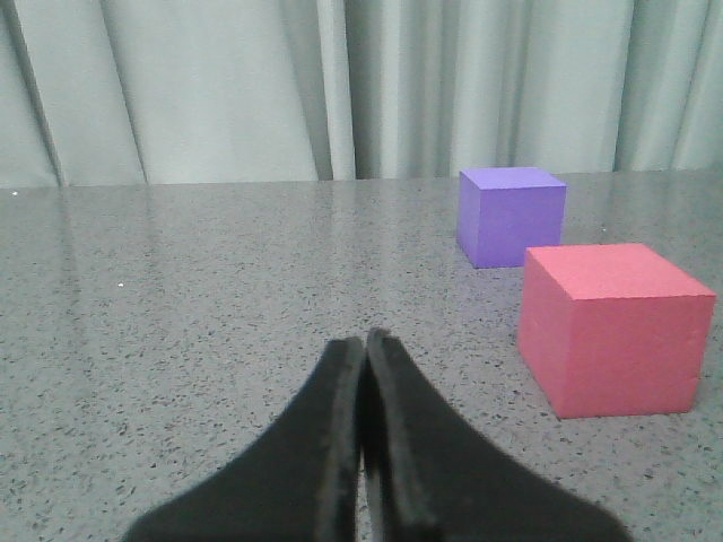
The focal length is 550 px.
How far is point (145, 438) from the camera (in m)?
0.238
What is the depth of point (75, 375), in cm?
28.4
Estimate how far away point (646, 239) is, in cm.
44.8
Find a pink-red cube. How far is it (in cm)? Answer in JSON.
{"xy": [616, 318], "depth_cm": 22.8}
